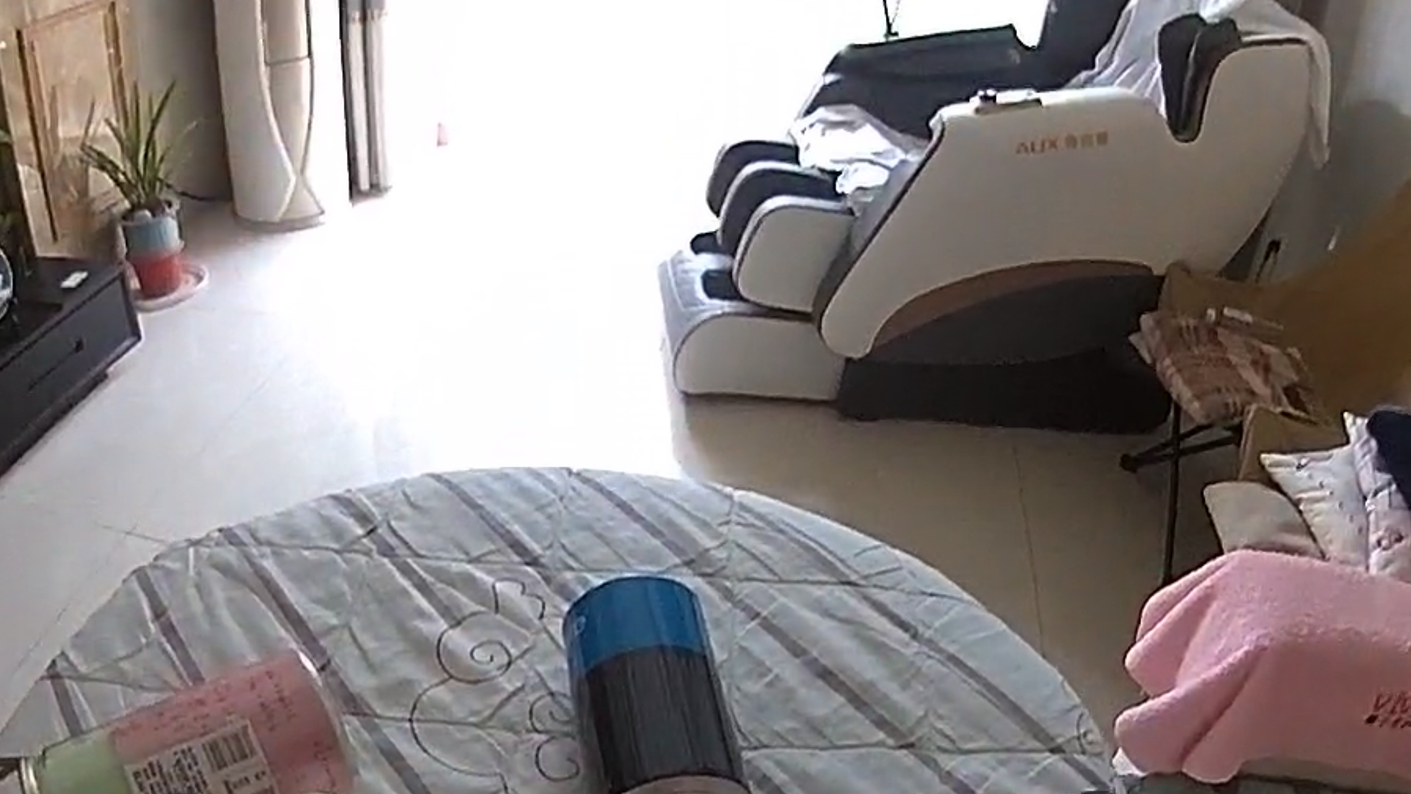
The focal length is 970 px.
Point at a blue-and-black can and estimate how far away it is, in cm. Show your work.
Pixel: (657, 738)
Endpoints: (577, 730), (726, 707)
Size in the image = √((726 - 577)² + (730 - 707)²) = 151 px
True size ≈ 6.0 cm
Distance from the camera = focal length × true size / size in the image = 970 × 6.0 / 151 = 38.5 cm
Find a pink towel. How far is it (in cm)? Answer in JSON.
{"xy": [1260, 661], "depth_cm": 71.7}
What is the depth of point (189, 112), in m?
2.411
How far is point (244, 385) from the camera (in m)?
1.902
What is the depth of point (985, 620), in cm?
49.8
